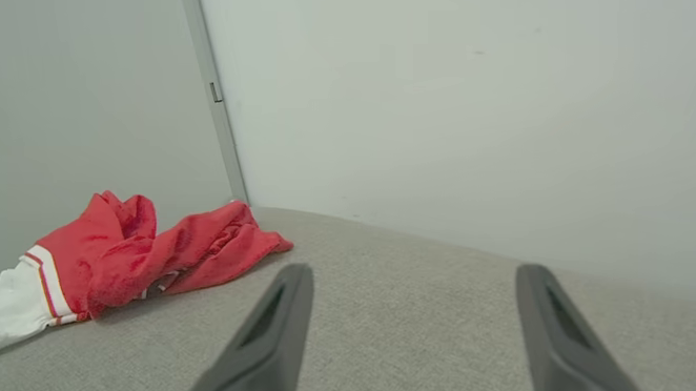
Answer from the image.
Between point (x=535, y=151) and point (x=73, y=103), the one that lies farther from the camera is point (x=73, y=103).
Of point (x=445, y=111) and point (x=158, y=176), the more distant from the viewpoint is point (x=158, y=176).
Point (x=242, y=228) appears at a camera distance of 498 millimeters.
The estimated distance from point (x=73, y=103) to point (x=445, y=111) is 561 millimeters.
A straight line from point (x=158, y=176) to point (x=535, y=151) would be 654 millimeters long.
